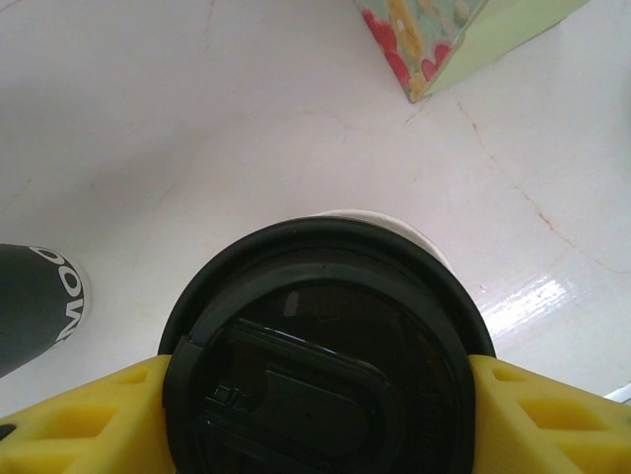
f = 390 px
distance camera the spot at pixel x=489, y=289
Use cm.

24.9 cm

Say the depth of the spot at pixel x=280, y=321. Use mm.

86 mm

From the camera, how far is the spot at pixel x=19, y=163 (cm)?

25.3 cm

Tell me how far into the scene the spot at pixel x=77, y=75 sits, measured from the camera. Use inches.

9.9 in

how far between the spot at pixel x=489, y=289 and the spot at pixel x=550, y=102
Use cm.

12.7 cm

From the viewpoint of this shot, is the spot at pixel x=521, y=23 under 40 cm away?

yep

